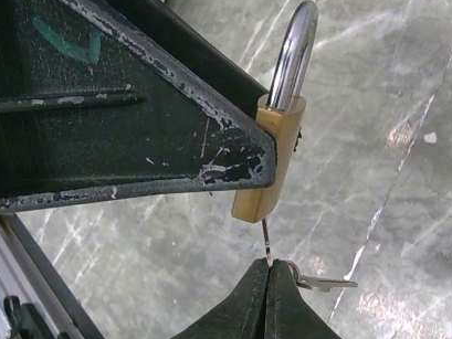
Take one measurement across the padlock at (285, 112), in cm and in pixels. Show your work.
Real size ~ 1.2 cm
Edge pixels: (259, 106), (301, 116)
Apparent size = sqrt((301 - 259)**2 + (116 - 106)**2) = 43 px
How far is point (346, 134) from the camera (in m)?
0.248
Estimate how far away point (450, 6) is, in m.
0.217
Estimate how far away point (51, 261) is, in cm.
47.5
